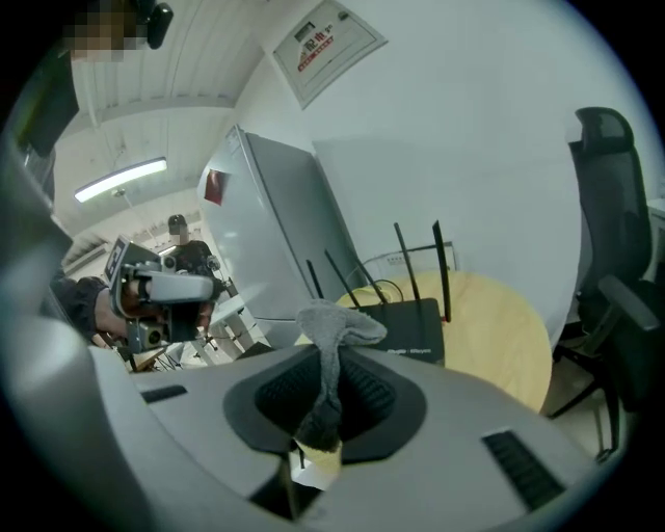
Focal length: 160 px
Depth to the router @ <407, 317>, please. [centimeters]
30.2 cm
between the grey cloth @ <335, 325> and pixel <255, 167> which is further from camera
pixel <255, 167>
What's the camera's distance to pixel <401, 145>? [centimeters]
44.5 cm
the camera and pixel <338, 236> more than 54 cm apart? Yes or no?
yes
